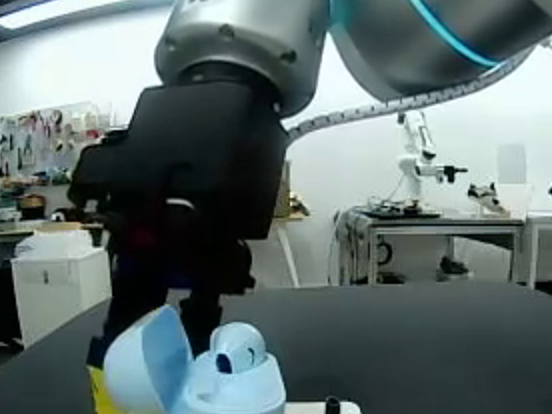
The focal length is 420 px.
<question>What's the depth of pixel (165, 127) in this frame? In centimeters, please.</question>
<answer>20 cm</answer>
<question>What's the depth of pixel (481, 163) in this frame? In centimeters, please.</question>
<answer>301 cm</answer>
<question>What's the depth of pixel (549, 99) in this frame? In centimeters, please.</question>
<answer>300 cm</answer>
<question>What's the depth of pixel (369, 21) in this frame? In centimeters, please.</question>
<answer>23 cm</answer>
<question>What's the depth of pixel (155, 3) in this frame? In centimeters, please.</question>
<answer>310 cm</answer>
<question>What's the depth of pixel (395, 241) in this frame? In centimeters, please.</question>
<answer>304 cm</answer>
